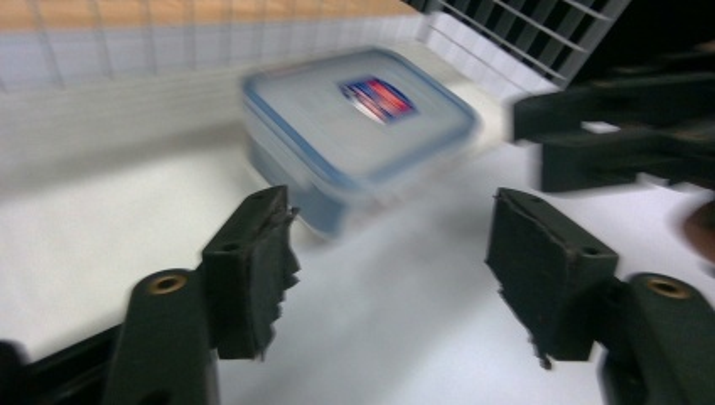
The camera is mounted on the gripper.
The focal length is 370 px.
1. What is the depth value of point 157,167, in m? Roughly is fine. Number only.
0.20
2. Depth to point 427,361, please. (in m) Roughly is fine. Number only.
0.18
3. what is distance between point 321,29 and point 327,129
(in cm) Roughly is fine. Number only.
25
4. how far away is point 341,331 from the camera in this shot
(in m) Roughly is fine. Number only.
0.18
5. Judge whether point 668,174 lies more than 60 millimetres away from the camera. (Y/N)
Y
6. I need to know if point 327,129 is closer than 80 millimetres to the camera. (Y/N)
N
